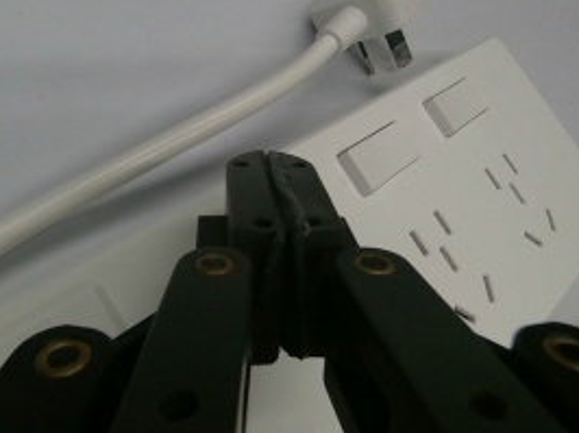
Could you tell me whether the switch located at (377, 157) would fit into a gap 1 inch wide?
Answer: Yep.
